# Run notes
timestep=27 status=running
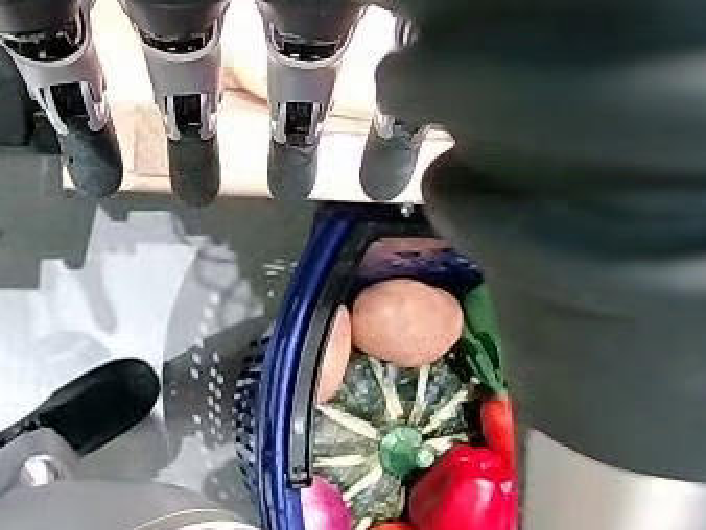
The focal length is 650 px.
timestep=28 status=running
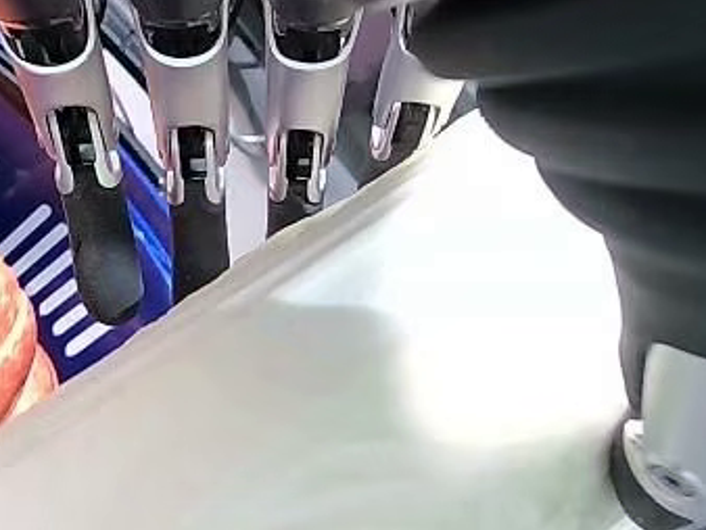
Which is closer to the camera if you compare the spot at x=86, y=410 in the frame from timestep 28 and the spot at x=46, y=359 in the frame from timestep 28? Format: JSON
{"answer": "spot at x=86, y=410 in the frame from timestep 28"}
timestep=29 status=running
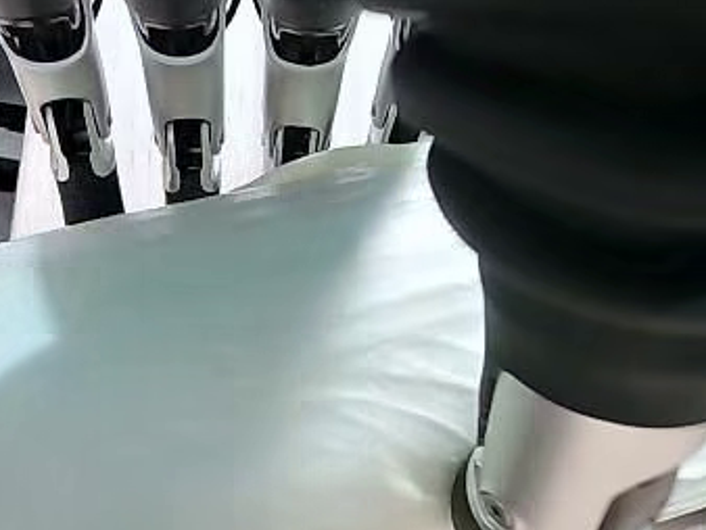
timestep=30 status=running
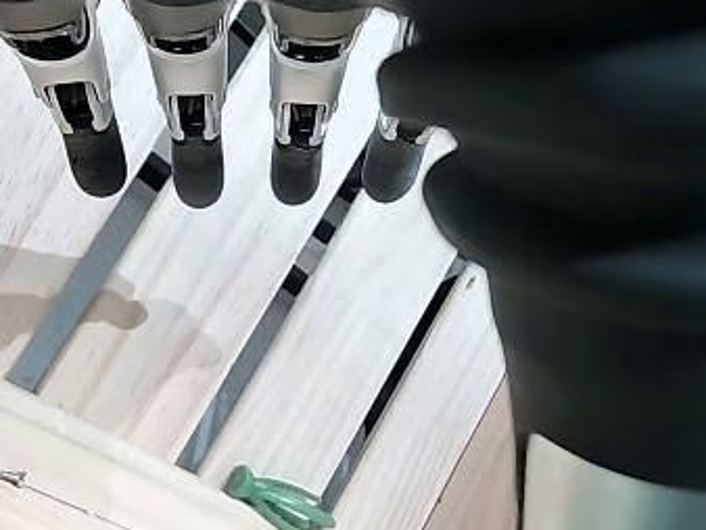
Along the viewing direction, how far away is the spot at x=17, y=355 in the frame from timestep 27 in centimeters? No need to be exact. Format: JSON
{"answer_cm": 61}
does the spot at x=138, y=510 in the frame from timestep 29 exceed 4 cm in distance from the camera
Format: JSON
{"answer": true}
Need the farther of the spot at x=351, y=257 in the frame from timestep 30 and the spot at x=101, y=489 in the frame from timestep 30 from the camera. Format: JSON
{"answer": "spot at x=351, y=257 in the frame from timestep 30"}
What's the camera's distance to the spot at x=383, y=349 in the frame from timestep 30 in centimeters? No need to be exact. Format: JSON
{"answer_cm": 29}
